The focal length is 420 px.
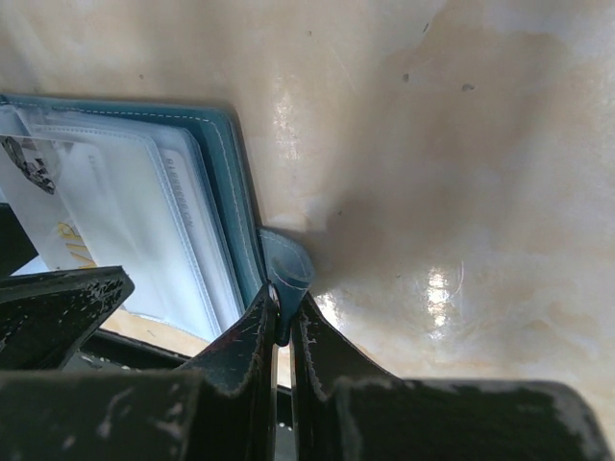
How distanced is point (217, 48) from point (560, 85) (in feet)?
0.25

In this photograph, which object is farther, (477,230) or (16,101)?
(16,101)

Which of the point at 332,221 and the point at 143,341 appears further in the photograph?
the point at 143,341

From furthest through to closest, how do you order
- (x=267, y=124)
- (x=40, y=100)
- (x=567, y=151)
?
(x=40, y=100) > (x=267, y=124) > (x=567, y=151)

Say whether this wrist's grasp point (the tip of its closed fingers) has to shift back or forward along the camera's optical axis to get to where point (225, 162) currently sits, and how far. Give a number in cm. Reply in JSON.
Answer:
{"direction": "back", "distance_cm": 2.7}

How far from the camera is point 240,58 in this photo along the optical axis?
0.340 feet

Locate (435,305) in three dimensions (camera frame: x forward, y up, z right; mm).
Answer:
(127, -23, 39)

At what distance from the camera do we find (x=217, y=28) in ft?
0.33

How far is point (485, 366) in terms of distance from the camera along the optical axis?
134mm

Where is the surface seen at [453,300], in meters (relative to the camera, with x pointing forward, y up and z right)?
(0.123, -0.020, 0.043)

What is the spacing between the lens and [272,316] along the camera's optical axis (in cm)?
11.2

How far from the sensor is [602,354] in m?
0.11

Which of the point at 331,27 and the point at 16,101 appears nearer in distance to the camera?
the point at 331,27

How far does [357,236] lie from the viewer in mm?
123

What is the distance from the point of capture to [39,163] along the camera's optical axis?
0.490ft

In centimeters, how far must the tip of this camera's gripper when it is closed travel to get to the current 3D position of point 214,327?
4.1

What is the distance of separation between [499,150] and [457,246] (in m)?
0.03

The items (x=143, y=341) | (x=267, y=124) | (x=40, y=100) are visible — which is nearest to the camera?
(x=267, y=124)

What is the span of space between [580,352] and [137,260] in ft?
0.50

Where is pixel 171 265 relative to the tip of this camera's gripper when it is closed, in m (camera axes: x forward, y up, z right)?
(0.006, 0.008, -0.043)

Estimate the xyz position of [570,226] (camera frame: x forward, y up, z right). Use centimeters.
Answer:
(9.5, 0.1, 6.0)

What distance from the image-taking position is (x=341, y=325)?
0.499 feet

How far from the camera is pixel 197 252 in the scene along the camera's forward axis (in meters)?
0.14

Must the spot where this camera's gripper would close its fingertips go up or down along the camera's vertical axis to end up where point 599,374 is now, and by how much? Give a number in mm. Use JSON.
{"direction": "down", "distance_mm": 19}

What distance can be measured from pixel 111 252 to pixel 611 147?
16.3 centimetres

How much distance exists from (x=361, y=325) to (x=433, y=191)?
0.06m

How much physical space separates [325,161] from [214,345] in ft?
0.18
